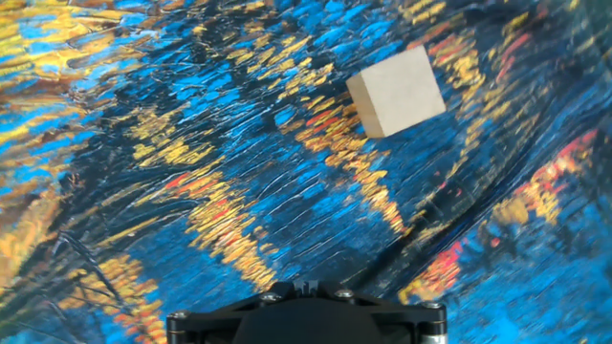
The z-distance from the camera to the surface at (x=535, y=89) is 17.4 inches.
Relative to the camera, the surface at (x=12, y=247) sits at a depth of 15.4 inches.
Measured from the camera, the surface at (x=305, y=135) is 16.4 inches away.
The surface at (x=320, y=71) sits 16.4 inches from the camera.
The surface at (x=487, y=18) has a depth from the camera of 16.9 inches.
